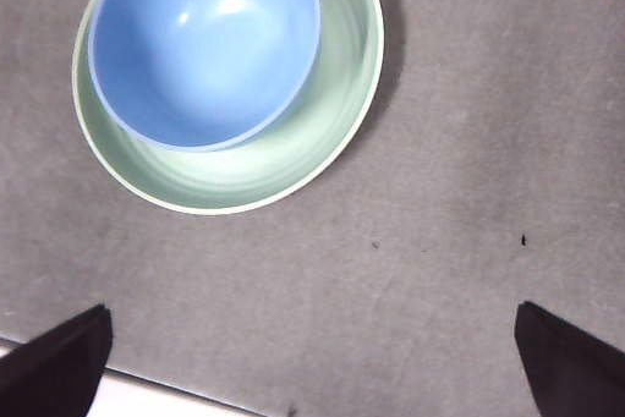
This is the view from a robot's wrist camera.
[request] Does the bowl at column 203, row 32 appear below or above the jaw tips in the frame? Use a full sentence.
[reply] The bowl at column 203, row 32 appears above the jaw tips in the frame.
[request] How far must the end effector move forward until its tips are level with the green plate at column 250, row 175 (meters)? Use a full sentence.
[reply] Only counting the approach direction, the green plate at column 250, row 175 is forward of the fingertip plane by 0.218 m.
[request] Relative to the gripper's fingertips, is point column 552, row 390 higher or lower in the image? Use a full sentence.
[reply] Point column 552, row 390 is lower in the image.
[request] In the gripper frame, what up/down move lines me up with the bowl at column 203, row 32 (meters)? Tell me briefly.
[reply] Move the gripper 0.036 m up.
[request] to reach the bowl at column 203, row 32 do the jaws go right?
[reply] no
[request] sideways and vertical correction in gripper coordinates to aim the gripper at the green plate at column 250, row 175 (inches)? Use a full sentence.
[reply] It's 1.6 in to the left and 1.7 in down in the gripper's frame.
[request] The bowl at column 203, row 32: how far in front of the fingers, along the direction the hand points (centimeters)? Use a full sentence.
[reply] Measured along the approach axis, the fingertips are short of the bowl at column 203, row 32 by 28.0 cm.
